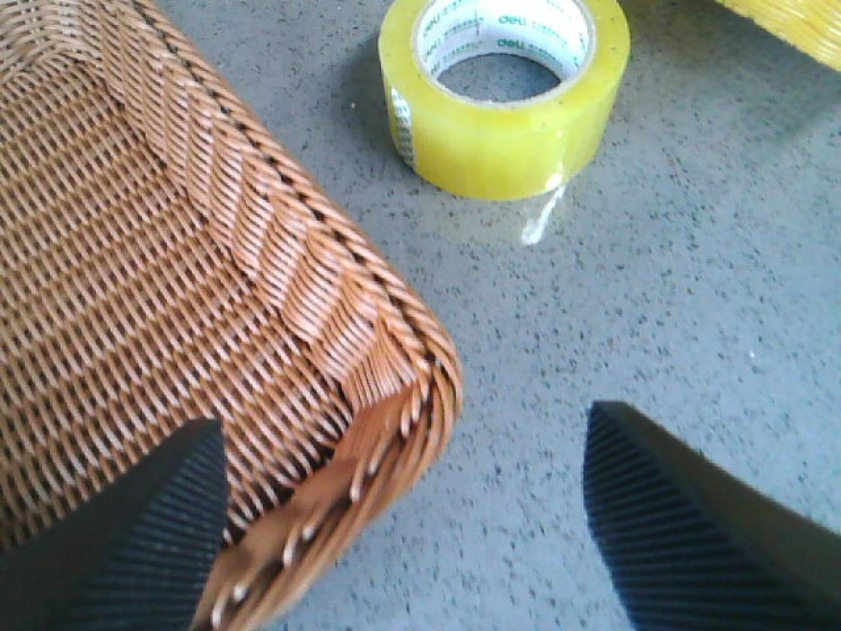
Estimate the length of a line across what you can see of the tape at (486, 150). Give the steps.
Physical size ≈ 10.0 cm
Edges: (386, 99), (614, 99)
Apparent size = 614 - 386 = 228 px
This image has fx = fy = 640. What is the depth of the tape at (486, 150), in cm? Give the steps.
Distance from the camera = focal length · physical size / apparent size = 640 · 10.0 / 228 = 28.1 cm
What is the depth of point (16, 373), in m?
0.268
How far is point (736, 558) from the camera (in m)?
0.070
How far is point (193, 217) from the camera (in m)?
0.298
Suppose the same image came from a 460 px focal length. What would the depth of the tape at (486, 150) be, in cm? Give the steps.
Distance from the camera = focal length · physical size / apparent size = 460 · 10.0 / 228 = 20.2 cm
